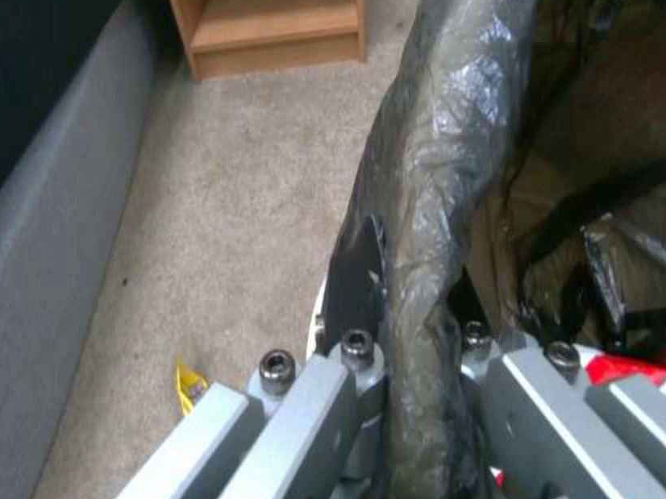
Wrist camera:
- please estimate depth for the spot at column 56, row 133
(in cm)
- It's about 52.3 centimeters away.
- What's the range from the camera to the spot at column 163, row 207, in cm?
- It's 69.6 centimeters away.
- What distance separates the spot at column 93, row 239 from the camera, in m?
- The spot at column 93, row 239 sits about 0.605 meters away.
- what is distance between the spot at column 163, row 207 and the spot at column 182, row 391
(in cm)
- ~30.1 centimeters
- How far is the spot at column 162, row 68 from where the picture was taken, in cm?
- That's 90.5 centimeters.
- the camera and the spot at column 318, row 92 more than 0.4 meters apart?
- Yes
